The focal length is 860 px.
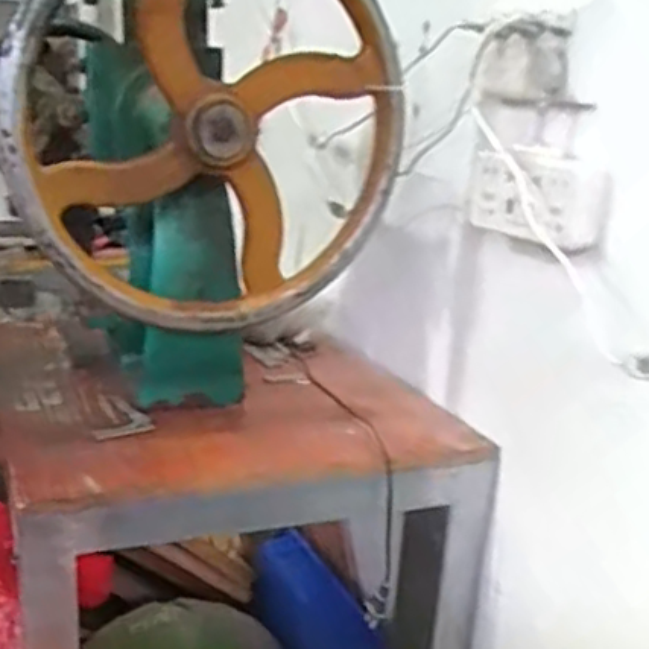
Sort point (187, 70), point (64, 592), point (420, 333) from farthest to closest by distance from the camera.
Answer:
point (420, 333) > point (187, 70) > point (64, 592)

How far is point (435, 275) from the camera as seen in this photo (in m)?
1.066

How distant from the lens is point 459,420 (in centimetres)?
98.7

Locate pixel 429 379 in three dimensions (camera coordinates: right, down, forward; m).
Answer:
(0.132, 0.071, 1.099)

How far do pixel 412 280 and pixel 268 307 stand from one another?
11.26 inches

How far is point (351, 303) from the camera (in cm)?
123.8

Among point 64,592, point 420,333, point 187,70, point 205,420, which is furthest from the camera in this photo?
point 420,333

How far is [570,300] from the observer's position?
84.1cm

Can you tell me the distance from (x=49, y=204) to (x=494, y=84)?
1.489ft

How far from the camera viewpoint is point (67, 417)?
0.950 metres

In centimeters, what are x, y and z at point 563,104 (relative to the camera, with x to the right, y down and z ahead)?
(21.4, -19.7, 80.8)

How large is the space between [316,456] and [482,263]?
282 mm

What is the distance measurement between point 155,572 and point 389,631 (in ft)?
1.559

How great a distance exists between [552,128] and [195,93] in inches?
13.78

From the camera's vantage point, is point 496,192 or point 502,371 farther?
point 502,371

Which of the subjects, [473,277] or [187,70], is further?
[473,277]

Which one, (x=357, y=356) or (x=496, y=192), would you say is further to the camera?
(x=357, y=356)

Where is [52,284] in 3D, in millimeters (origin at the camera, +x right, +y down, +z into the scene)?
(-580, -83, 1809)

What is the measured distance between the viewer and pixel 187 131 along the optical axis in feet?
2.627

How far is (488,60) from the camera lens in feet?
2.872

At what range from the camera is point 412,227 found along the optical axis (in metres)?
1.083

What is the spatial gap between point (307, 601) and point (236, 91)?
76.9 cm

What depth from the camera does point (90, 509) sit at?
768mm
